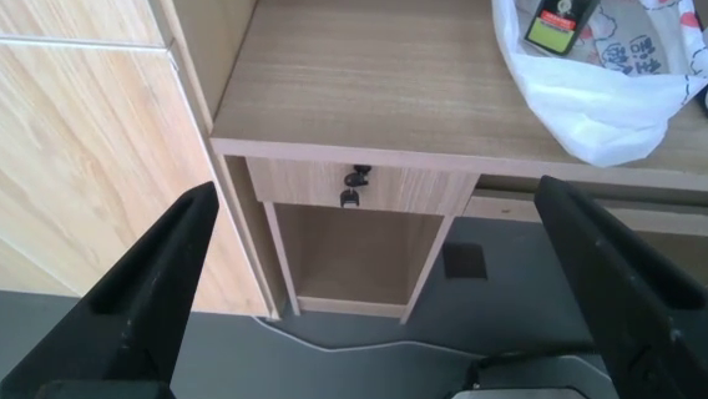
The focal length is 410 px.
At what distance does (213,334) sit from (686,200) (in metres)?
1.005

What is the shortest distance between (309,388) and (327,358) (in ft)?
0.269

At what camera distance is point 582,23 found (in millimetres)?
532

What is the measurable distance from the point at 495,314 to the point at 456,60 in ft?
2.549

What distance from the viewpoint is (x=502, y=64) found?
561 millimetres

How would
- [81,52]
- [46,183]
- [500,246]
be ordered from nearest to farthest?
[81,52] < [46,183] < [500,246]

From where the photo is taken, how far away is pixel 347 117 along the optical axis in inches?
19.24

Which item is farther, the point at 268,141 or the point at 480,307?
the point at 480,307

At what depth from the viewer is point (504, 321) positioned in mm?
1099

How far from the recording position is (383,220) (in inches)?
43.63

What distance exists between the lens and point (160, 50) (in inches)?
14.67

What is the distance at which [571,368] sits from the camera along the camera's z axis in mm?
1039

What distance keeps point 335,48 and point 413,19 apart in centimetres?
13.5

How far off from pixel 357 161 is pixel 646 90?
0.305m

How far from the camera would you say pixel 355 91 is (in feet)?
1.690

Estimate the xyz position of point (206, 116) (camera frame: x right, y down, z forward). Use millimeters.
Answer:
(-169, -95, 465)

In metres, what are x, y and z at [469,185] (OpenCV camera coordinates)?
(0.148, -0.018, 0.534)

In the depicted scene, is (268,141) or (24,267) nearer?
(268,141)

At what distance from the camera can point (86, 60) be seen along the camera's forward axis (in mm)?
387

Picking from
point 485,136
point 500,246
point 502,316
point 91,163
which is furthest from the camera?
point 500,246

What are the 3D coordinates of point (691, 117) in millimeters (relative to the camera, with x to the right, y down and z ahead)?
(413, -100, 519)

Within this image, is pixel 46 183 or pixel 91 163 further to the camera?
pixel 46 183

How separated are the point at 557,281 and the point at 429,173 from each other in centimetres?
85.6
